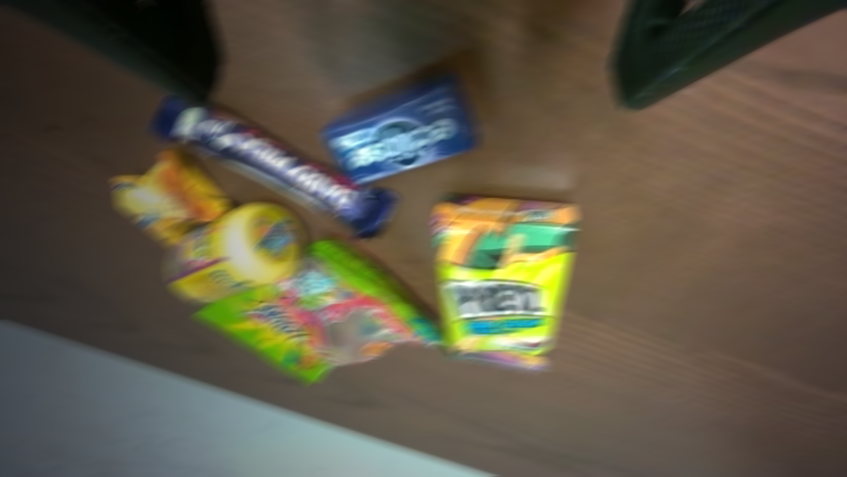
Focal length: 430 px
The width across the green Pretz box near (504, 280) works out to 0.07 meters.
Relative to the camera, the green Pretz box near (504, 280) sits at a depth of 0.27 meters.
